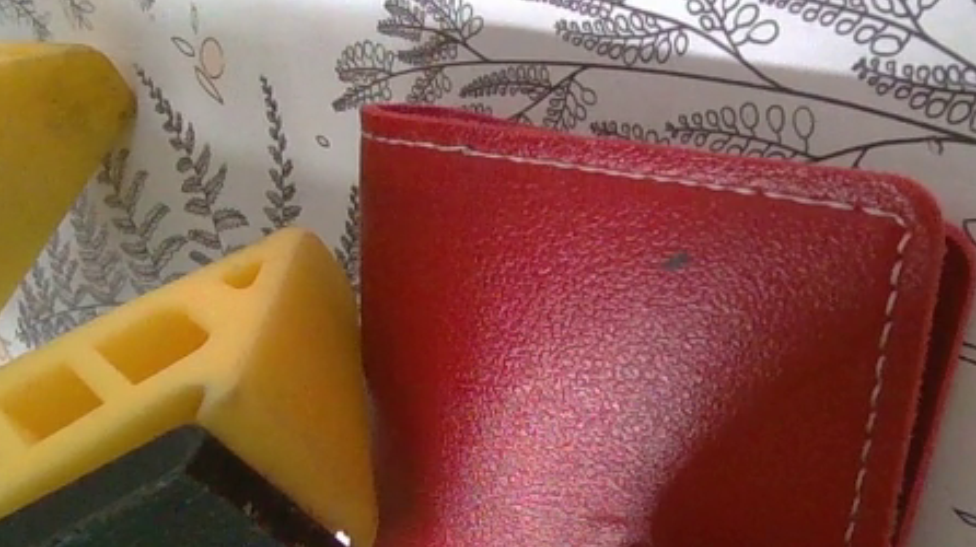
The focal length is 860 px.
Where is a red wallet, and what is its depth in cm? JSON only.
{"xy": [668, 357], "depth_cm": 8.6}
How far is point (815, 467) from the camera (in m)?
0.082
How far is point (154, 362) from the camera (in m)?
0.096
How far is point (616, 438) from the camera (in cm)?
9.1
